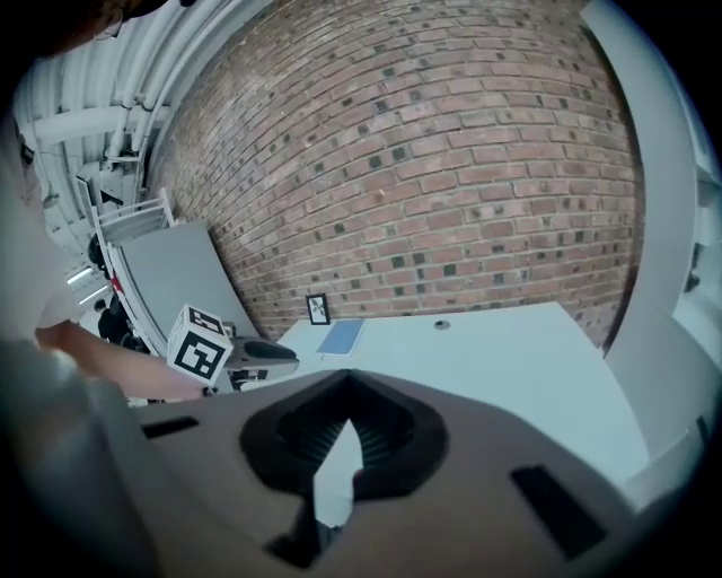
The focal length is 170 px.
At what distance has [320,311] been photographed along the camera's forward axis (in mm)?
804

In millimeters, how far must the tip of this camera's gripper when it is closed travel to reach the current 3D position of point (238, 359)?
196

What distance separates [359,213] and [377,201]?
7.7 cm

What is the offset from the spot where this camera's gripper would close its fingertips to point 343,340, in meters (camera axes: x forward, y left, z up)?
(0.547, 0.037, -0.151)

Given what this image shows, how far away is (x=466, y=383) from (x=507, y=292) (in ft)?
1.297

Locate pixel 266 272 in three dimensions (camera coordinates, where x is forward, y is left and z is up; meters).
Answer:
(0.857, 0.471, 0.084)

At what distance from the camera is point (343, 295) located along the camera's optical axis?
75.8 cm

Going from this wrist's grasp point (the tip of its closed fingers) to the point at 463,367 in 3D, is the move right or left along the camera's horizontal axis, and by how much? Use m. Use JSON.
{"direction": "right", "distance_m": 0.298}

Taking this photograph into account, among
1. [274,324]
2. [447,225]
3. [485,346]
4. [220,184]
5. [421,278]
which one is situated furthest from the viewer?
[274,324]

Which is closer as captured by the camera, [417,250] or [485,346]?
[485,346]

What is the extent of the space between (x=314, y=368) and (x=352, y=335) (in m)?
0.194

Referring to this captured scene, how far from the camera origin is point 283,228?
69.9cm

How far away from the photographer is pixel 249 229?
765 mm

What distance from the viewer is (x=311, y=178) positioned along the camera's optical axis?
563mm

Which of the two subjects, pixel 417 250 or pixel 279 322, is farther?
pixel 279 322

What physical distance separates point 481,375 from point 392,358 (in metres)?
0.259

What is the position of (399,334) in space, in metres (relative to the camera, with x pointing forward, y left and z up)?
(0.597, -0.164, -0.168)

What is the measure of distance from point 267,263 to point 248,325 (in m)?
0.480

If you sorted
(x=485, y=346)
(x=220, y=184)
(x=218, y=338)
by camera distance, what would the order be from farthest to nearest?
(x=220, y=184), (x=485, y=346), (x=218, y=338)

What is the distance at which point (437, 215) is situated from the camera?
49.4 centimetres

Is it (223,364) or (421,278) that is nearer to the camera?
(223,364)

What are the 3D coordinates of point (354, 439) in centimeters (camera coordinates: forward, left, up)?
(31.8, 0.0, -34.9)

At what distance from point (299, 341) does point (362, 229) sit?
55.1 centimetres

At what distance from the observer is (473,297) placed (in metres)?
0.566

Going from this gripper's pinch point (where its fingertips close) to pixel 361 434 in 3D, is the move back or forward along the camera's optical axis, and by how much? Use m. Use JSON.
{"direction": "back", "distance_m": 0.019}

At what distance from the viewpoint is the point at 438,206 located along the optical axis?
480mm

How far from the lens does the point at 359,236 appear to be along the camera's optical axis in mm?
613
